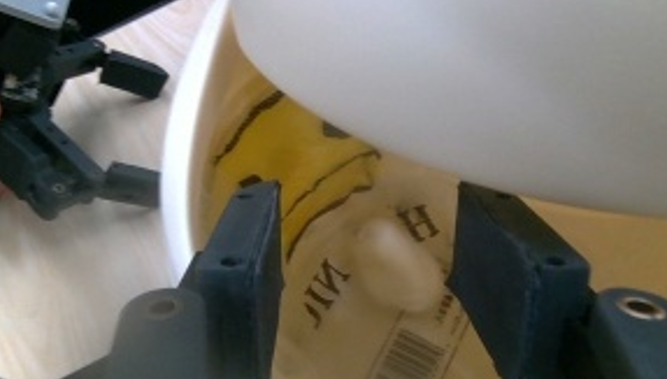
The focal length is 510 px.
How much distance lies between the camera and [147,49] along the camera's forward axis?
38.8cm

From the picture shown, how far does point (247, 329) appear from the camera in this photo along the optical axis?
7.5cm

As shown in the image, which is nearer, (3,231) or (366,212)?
(366,212)

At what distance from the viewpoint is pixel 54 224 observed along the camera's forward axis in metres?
0.300

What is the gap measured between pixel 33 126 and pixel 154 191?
6.8 centimetres

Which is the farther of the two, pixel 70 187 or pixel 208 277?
pixel 70 187

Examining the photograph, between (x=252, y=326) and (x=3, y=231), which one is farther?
(x=3, y=231)

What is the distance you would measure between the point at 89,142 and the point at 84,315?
12.7cm

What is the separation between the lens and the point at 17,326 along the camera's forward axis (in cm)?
26.3

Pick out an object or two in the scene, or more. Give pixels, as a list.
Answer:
- yellow printed packet (345, 184)
- bin (184, 145)
- lid (533, 40)

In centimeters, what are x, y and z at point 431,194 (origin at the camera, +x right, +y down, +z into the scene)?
(4.4, 0.2, 23.2)

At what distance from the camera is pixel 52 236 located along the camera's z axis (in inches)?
11.60

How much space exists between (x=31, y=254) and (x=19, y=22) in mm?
135

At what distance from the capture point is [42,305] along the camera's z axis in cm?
26.9

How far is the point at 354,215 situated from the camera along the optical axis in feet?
0.765

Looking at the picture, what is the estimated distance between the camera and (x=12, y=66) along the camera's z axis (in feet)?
0.781

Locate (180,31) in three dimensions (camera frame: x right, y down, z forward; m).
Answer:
(-0.122, -0.125, 0.397)

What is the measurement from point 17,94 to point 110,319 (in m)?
0.125
